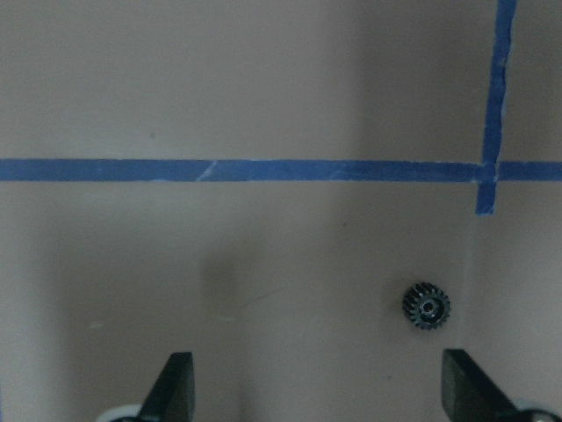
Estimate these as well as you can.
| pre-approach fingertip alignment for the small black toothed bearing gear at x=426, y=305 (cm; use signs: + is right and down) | (6.0, -0.5) |
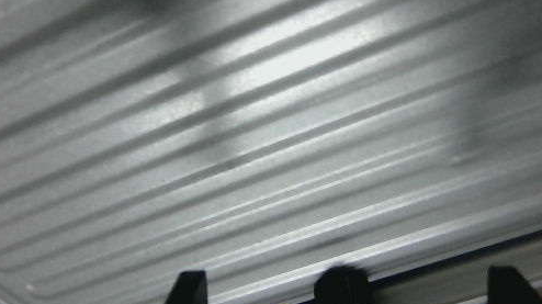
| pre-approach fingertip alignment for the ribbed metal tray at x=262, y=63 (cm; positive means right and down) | (-2.3, -7.0) |
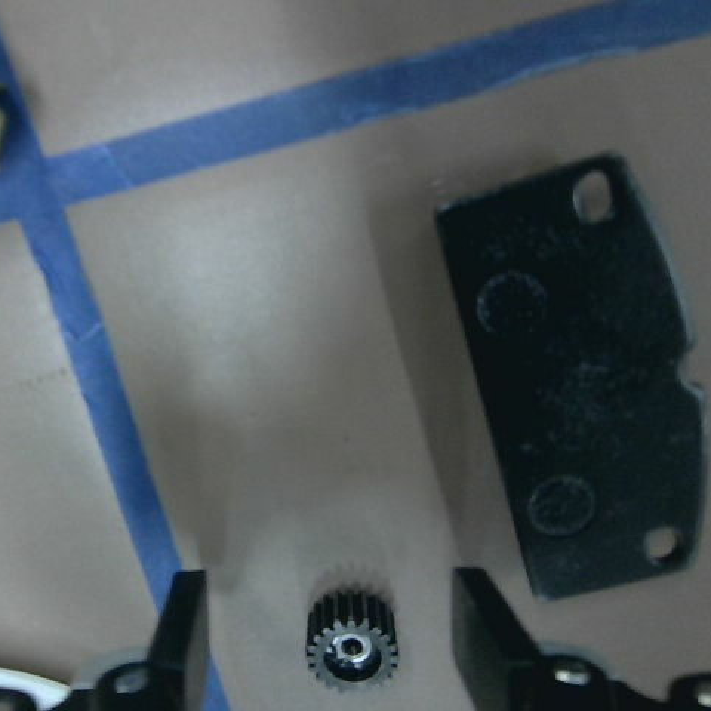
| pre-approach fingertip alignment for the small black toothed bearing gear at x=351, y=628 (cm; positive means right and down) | (0.5, 0.5) |
